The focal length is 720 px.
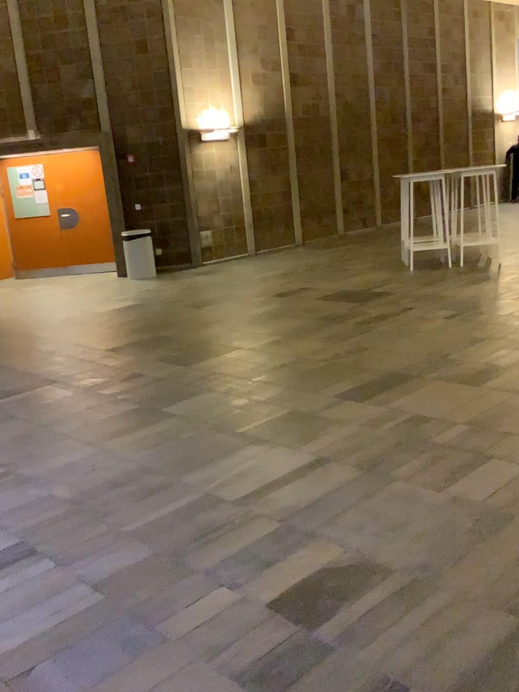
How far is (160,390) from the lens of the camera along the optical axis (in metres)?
4.91

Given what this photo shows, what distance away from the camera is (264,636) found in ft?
7.44

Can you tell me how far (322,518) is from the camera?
9.77 ft

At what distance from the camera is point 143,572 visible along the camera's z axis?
2679mm

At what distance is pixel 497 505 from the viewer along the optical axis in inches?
116

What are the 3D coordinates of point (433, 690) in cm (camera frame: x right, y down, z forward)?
(47, 93, 199)

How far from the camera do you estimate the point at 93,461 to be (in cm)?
379

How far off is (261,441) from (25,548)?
1.39 metres

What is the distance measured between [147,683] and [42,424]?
8.48 feet

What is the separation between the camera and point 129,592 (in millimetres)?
2556

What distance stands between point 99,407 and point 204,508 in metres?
1.73

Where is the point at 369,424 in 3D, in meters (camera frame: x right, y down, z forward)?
(0.60, 0.43, 3.97)

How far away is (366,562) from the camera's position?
262 centimetres

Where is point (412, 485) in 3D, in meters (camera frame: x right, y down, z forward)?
(0.67, 0.61, 3.20)

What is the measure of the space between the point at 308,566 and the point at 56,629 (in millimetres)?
896

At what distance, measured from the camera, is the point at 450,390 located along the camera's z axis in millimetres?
4362
